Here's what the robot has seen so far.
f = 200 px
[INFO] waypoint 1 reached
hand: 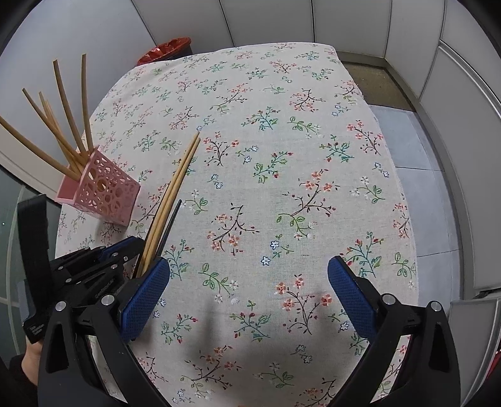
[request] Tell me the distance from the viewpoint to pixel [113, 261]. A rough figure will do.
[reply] 0.15 m
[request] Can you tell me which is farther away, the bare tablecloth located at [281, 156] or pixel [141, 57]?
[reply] Pixel [141, 57]
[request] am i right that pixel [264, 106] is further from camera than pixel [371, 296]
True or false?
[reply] True
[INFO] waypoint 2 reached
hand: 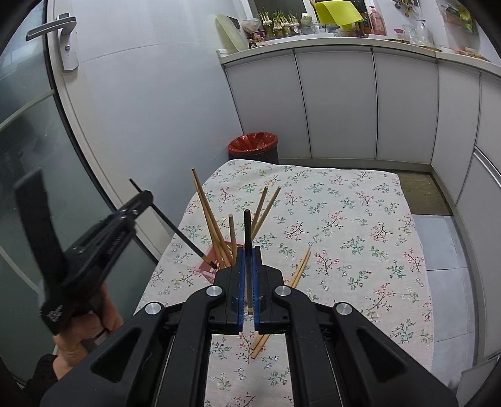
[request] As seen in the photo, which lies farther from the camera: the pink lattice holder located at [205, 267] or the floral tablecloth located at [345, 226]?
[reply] The floral tablecloth
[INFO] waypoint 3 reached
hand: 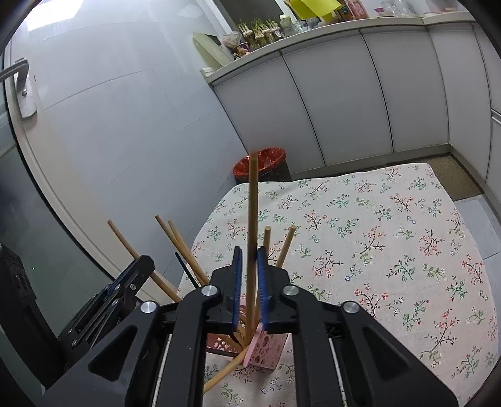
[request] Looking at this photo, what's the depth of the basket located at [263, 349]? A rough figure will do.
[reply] 0.18 m
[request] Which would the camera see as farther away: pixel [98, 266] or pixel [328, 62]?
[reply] Pixel [328, 62]
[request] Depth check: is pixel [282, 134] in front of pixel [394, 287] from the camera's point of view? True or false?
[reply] False
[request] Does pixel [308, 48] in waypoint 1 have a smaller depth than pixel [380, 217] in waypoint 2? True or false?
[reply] True
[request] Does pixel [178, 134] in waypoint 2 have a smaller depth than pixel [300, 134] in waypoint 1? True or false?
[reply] False
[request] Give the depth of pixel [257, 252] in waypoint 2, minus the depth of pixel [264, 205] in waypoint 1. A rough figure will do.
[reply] -0.09 m
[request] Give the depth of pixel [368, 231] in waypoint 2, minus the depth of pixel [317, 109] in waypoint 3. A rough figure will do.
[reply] -0.43 m
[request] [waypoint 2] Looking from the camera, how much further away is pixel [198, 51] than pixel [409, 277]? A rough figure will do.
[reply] 0.43 m
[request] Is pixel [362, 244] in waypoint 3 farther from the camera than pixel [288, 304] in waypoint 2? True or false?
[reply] True
